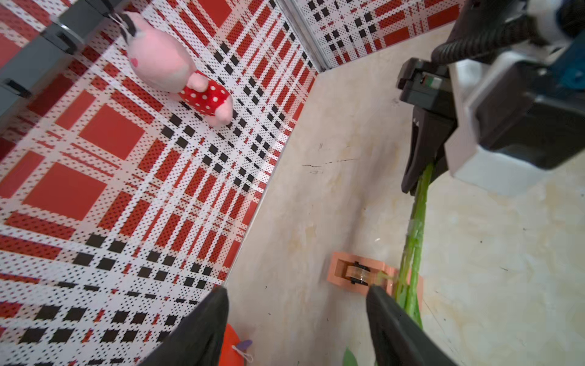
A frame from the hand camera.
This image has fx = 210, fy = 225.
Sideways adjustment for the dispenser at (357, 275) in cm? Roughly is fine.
8 cm to the right, approximately.
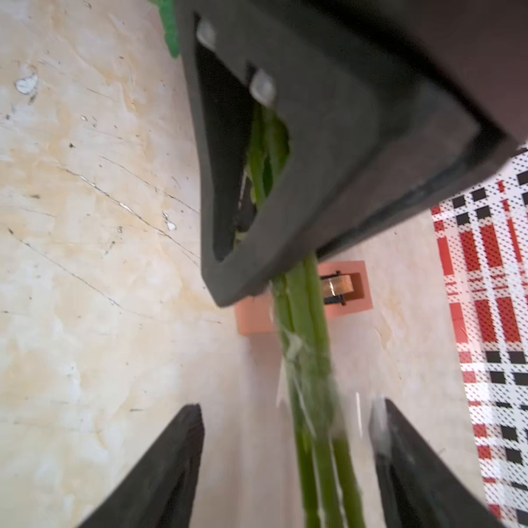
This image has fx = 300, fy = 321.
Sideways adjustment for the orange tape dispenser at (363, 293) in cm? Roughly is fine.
7 cm to the right, approximately.
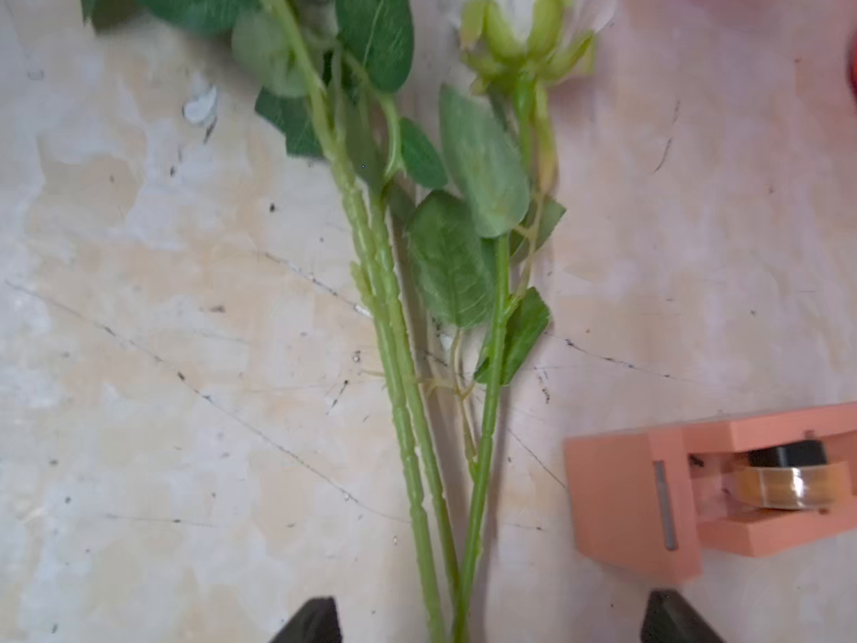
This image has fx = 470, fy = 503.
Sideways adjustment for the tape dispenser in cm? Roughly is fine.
9 cm to the right, approximately.
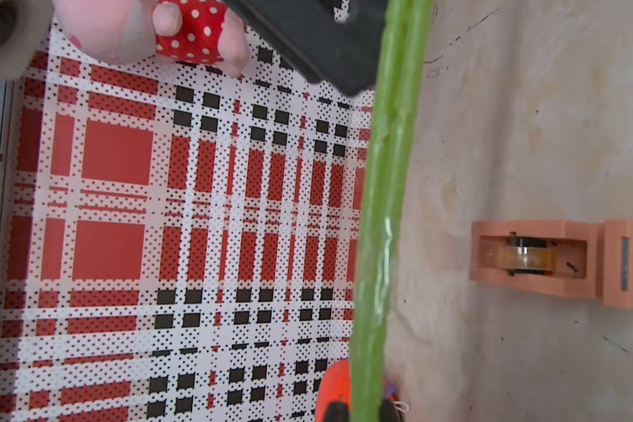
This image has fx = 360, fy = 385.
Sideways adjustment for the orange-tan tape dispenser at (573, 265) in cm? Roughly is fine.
14 cm to the right, approximately.
